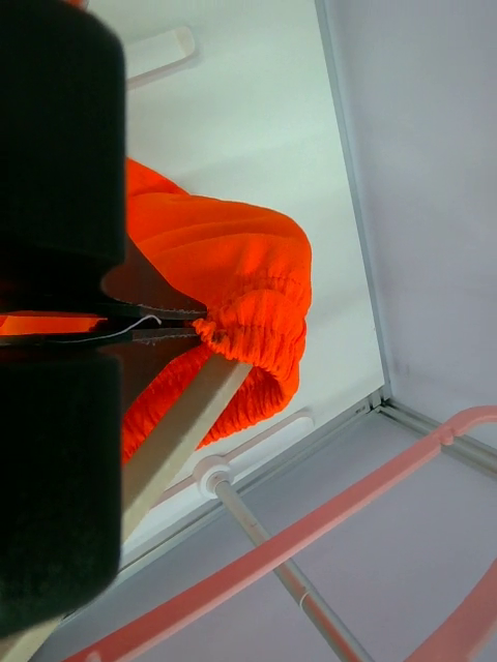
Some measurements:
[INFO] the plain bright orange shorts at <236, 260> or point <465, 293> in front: The plain bright orange shorts at <236, 260>.
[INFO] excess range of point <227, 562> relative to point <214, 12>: 5.4 in.
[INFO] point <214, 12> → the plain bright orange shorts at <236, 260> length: 18.2 in.
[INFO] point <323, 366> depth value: 26.7 in.
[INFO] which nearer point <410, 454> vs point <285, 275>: Point <285, 275>.
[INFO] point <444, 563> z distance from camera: 20.6 in.
